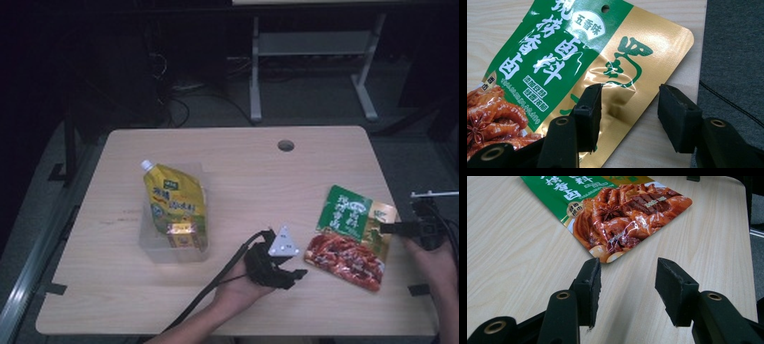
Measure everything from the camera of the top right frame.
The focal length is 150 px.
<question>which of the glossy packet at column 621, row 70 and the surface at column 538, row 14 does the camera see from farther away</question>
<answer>The surface at column 538, row 14.</answer>
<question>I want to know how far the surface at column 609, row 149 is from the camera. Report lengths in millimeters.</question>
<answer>Its depth is about 108mm.</answer>
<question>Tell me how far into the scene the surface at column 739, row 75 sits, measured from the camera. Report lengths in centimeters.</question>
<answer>Depth: 76.1cm.</answer>
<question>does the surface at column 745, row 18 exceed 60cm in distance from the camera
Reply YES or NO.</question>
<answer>YES</answer>
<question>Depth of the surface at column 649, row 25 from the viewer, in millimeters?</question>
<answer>121mm.</answer>
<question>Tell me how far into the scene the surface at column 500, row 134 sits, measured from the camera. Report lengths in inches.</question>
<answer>Around 5.0in.</answer>
